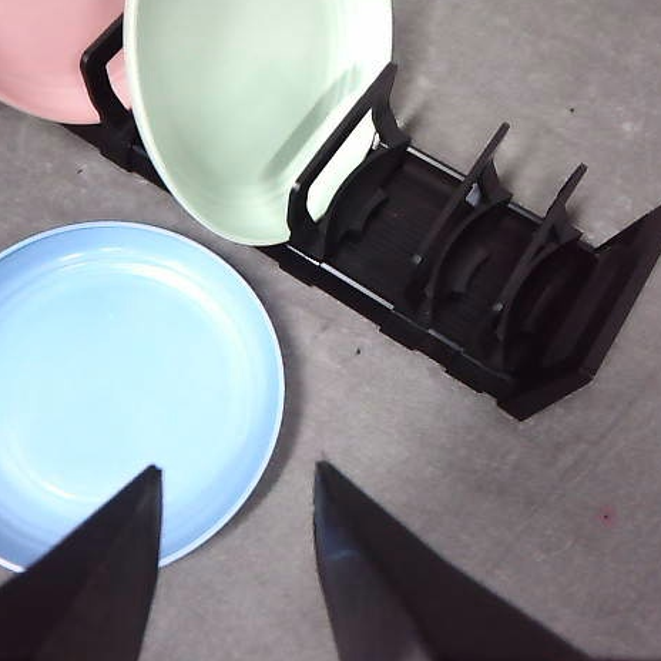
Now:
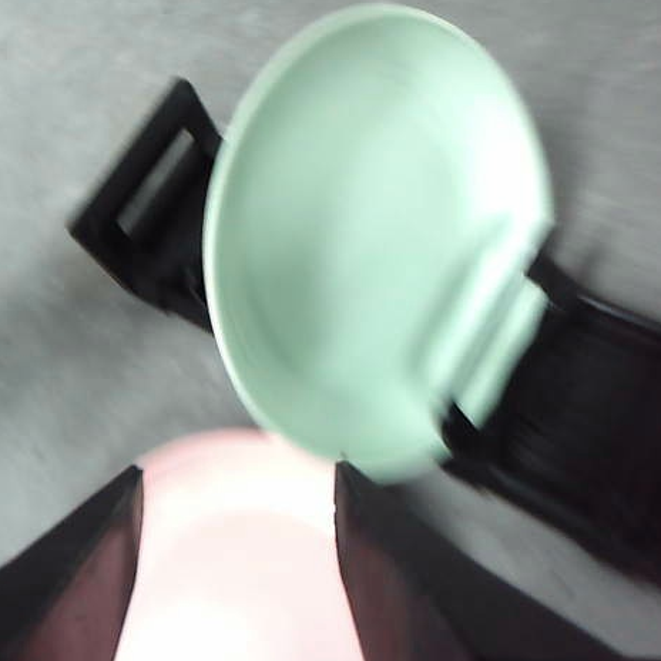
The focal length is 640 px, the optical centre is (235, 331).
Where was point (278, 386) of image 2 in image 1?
[171, 145]
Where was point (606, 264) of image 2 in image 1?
[420, 128]
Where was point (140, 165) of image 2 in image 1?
out of view
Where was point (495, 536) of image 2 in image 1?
[317, 319]
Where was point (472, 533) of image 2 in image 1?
[300, 316]
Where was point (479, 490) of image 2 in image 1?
[309, 284]
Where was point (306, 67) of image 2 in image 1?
out of view
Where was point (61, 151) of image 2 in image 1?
out of view
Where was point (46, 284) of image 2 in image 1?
out of view
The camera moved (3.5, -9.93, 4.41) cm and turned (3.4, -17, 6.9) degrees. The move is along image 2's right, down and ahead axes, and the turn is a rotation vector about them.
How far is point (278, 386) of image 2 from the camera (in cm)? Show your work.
Same point in image 1: (171, 145)
Lens distortion: small
With the camera's turn undone = (171, 145) rotated by (-3.4, 17, -6.9) degrees = (342, 182)
Parallax in y = 182 − 386 = -204 px
Pixels from centre = 182 − 331 = -149 px
Depth = (focal length × move down − pixels from centre × move ahead) ÷ parallax = (640 × (-9.93) − (-149) × 4.41) ÷ (-204) = (-6355.2 − (-657.09)) ÷ (-204) = -5698.11 ÷ (-204) = 27.9 cm
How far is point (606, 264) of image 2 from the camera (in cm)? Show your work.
Same point in image 1: (420, 128)
Lens distortion: small
With the camera's turn undone = (420, 128) rotated by (-3.4, 17, -6.9) degrees = (617, 109)
Parallax in y = 109 − 264 = -155 px
Pixels from centre = 109 − 331 = -222 px
Depth = (focal length × move down − pixels from centre × move ahead) ÷ parallax = (640 × (-9.93) − (-222) × 4.41) ÷ (-155) = (-6355.2 − (-979.02)) ÷ (-155) = -5376.18 ÷ (-155) = 34.7 cm
